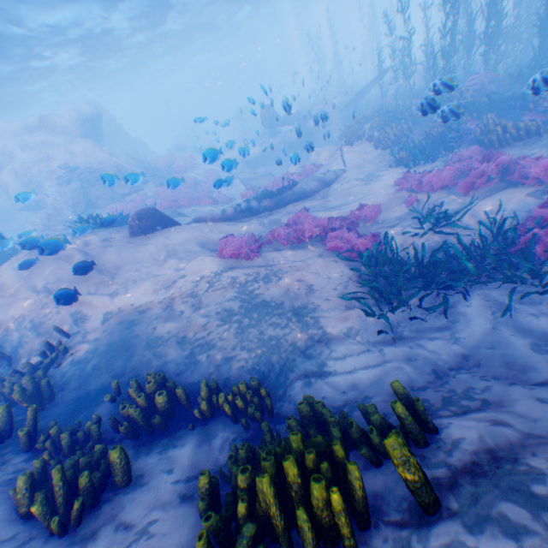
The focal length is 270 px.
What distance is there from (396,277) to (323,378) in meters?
3.37

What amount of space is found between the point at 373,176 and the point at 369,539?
12790 millimetres

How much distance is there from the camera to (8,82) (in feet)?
80.6

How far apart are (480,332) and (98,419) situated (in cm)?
709

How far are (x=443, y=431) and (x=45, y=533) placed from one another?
4.66 metres

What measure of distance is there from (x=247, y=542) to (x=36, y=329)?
8.55m

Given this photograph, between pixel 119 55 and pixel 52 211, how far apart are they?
2368cm

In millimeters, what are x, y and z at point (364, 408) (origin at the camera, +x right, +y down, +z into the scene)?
(1276, 1904, 3869)

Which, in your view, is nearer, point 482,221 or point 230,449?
point 230,449

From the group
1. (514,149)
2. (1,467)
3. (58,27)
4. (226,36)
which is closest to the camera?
(1,467)

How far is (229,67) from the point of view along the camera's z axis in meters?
58.4

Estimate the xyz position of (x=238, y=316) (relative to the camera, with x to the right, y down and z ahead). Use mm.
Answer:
(-898, 1071, 6922)

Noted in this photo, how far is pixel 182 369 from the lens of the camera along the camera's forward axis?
19.5 ft

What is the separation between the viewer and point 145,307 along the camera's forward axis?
7.72 metres

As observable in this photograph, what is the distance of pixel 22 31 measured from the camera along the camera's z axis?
17641 millimetres

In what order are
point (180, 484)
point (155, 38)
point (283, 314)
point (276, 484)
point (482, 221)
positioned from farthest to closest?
point (155, 38), point (482, 221), point (283, 314), point (180, 484), point (276, 484)

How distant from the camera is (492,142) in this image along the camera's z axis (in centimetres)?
958

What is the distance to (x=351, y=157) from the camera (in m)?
15.1

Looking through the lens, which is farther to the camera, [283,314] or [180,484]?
[283,314]

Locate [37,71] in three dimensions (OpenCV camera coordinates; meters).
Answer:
(-21.55, -18.43, 24.94)

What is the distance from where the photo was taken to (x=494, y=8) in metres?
12.1

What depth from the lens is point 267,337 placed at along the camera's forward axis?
630 centimetres

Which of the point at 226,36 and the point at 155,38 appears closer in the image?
the point at 155,38
